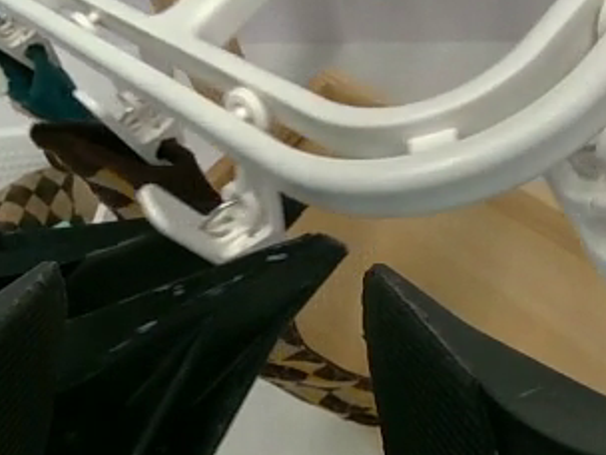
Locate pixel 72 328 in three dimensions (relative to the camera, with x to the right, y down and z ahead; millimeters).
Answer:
(-53, 23, 176)

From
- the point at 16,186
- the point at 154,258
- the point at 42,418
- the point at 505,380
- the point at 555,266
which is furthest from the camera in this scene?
the point at 16,186

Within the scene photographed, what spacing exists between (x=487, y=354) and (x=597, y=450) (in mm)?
34

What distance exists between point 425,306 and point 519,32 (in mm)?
704

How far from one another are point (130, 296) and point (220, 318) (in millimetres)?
24

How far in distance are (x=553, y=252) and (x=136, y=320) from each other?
510mm

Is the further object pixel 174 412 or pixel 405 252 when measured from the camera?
pixel 405 252

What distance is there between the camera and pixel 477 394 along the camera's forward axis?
9.0 cm

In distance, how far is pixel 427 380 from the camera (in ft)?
0.34

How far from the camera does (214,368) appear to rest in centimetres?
20.4

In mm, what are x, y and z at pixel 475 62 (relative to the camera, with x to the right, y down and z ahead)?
(167, -162, 776)

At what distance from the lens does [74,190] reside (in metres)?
0.78

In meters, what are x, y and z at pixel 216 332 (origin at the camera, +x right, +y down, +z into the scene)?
(-0.022, 0.026, 0.197)

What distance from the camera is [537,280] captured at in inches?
24.63

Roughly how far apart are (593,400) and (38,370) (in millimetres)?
81

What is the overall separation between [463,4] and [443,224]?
233 mm

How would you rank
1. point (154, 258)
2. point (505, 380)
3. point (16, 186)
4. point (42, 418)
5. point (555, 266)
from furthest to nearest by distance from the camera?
point (16, 186), point (555, 266), point (154, 258), point (42, 418), point (505, 380)

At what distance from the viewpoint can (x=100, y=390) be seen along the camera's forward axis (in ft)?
0.60

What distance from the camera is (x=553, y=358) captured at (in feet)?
1.94

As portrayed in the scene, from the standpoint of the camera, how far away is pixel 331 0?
804mm

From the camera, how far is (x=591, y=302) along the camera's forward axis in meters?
0.61

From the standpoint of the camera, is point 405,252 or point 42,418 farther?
point 405,252

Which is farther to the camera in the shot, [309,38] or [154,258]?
[309,38]
